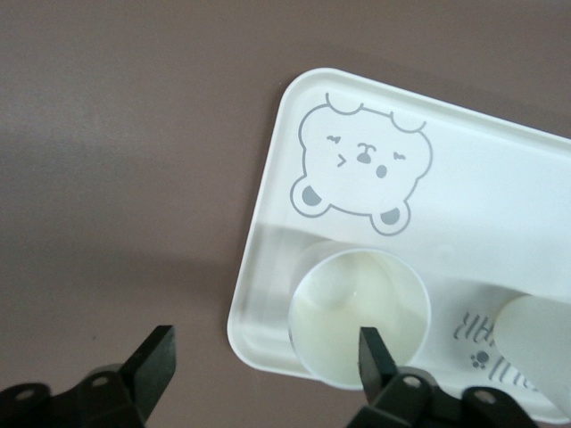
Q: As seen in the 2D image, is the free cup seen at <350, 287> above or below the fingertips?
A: above
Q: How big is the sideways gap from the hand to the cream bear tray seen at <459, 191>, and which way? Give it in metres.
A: right: 0.141 metres
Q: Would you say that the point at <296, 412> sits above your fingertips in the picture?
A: no
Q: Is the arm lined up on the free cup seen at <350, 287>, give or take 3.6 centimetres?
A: no
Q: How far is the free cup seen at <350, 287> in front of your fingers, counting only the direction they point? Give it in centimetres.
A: about 9.4 centimetres
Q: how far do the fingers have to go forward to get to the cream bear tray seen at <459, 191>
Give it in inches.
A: about 4.2 inches
